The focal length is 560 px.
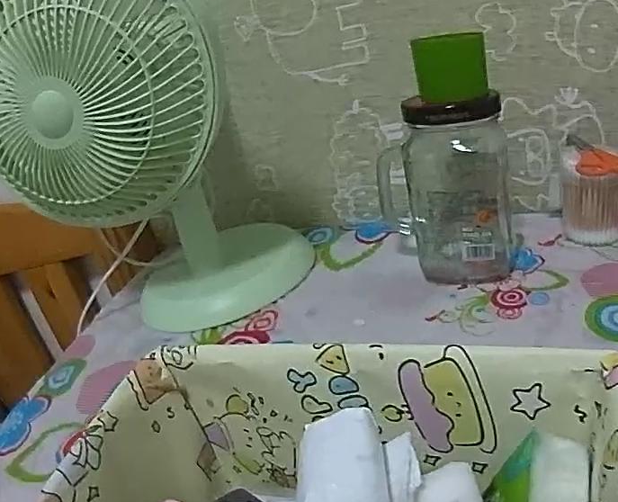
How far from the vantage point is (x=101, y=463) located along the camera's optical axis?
194 mm

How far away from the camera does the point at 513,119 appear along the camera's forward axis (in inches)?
18.96

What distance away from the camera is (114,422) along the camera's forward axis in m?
0.206

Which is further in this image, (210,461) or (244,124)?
(244,124)

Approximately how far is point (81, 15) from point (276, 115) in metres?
0.265

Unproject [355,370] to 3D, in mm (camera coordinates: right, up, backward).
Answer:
(17, -43, -199)

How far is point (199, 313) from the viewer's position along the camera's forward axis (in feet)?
1.502

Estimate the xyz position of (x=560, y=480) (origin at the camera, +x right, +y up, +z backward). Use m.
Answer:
(0.076, -0.068, -0.145)

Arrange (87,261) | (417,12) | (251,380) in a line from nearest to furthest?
(251,380) < (417,12) < (87,261)

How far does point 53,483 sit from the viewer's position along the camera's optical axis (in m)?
0.175

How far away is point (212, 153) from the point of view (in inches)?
23.47

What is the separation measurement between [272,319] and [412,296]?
11.2 centimetres

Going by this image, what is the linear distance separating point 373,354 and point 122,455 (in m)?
0.110

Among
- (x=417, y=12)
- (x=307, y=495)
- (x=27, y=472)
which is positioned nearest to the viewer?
(x=307, y=495)

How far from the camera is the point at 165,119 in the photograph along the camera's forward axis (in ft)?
1.170

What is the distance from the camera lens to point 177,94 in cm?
34.9

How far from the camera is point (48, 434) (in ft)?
1.243

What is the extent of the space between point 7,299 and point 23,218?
173 mm

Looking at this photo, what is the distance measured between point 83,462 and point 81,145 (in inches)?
9.32

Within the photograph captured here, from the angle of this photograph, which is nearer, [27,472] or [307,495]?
[307,495]

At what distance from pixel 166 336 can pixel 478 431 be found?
33.3cm

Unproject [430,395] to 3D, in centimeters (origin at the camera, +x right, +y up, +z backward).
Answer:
(4.3, -5.1, -18.9)

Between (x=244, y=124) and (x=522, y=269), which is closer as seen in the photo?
(x=522, y=269)
